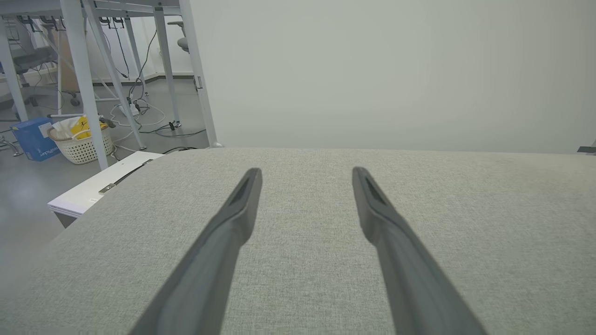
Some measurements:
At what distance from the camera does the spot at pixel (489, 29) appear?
52.1 cm
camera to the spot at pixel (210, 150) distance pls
48.9 cm
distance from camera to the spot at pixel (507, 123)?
63.1 cm
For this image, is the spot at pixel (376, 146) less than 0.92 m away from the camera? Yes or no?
yes
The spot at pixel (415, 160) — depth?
42.0 cm
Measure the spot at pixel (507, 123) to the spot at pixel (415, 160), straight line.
44.7 cm
